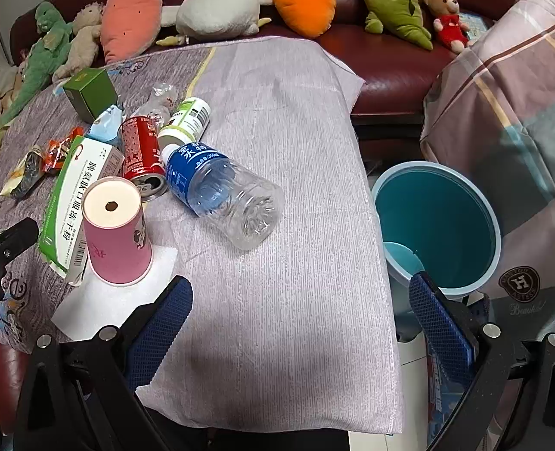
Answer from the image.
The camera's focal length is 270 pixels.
Give the depth of the spot at pixel (141, 142) relative to the camera. [cm]
=> approximately 25.9 cm
In this picture, how far from the camera is the spot at pixel (320, 108)? [cm]
=> approximately 37.1 cm
Along the viewing direction, how far away is the spot at pixel (179, 402)? [cm]
=> approximately 18.0 cm
Please tell me the depth of the spot at pixel (511, 169) as seen from the camera. [cm]
=> approximately 28.9 cm
From this vantage point, how far off is the spot at pixel (225, 162)? [cm]
=> approximately 23.7 cm
Estimate the distance between the camera and the spot at pixel (339, 244). [cm]
=> approximately 25.8 cm
